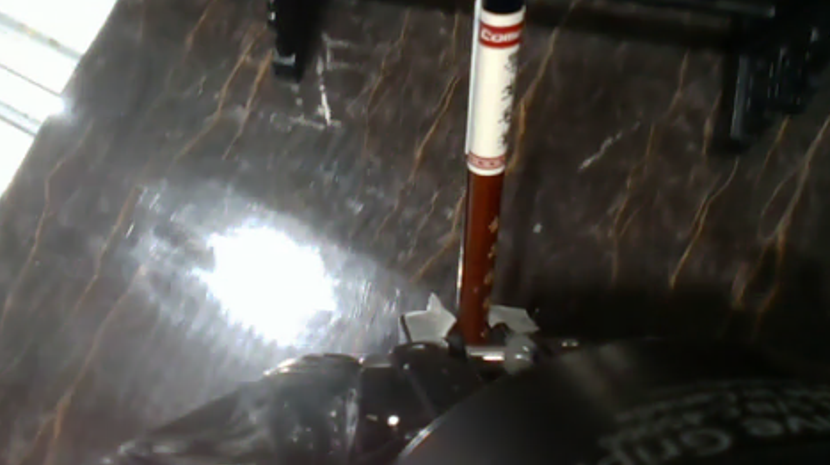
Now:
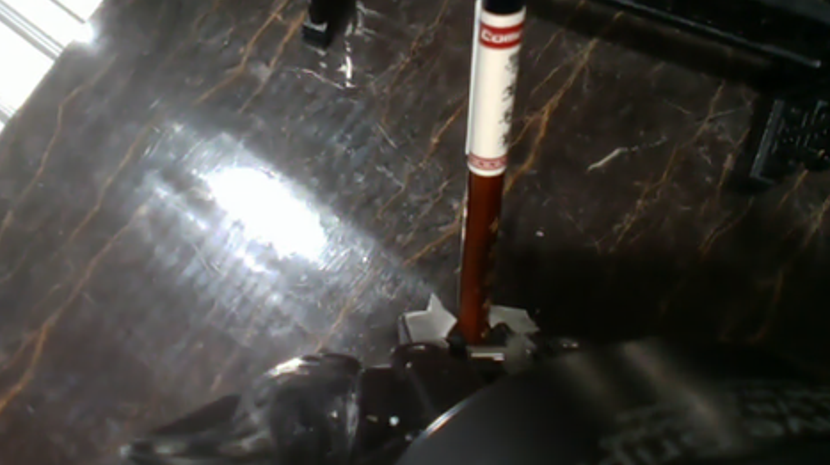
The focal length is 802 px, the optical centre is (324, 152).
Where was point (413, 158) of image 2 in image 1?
[401, 175]
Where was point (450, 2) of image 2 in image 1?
[411, 17]
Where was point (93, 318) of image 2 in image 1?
[108, 387]
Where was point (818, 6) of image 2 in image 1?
out of view
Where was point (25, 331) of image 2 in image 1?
[42, 412]
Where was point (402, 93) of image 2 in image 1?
[380, 112]
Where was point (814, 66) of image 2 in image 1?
[770, 15]
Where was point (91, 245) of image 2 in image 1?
[96, 314]
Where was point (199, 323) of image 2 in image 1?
[214, 377]
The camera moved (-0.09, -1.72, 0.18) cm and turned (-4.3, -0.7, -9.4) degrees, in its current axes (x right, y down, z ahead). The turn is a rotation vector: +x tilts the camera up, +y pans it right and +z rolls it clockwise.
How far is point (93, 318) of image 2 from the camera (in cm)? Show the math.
In image 1: (108, 387)
Lens distortion: small
Corrected for the turn = (108, 387) rotated by (4.3, 0.7, 9.4) degrees = (92, 286)
Disparity in y = 286 - 318 = -32 px
Pixels from centre = 286 - 152 = 134 px
Depth = (focal length * move down - pixels from centre * move ahead) / disparity = (802 * (-1.72) - 134 * 0.18) / (-32) = (-1379.44 - 24.12) / (-32) = -1403.56 / (-32) = 43.9 cm
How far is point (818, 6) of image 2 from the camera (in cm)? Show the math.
In image 1: out of view, so can't triangulate
Estimated depth ≈ 31.5 cm
